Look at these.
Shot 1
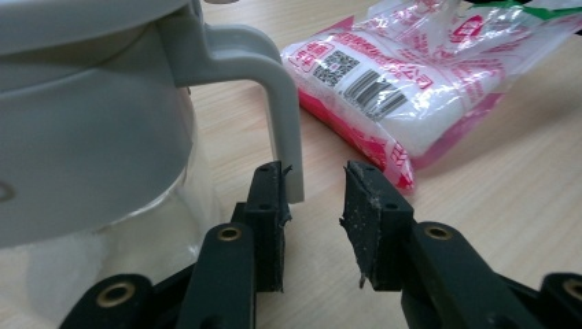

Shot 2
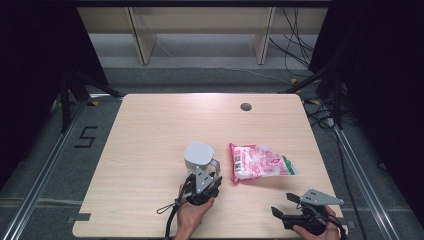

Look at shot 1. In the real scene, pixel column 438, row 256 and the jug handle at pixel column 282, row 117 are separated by 0.052 metres, point to point.
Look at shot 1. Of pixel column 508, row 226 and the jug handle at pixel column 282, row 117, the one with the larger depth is pixel column 508, row 226.
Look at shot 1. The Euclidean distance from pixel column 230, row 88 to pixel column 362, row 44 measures 0.108 metres.
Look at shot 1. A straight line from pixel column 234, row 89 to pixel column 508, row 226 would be 0.199 metres long.
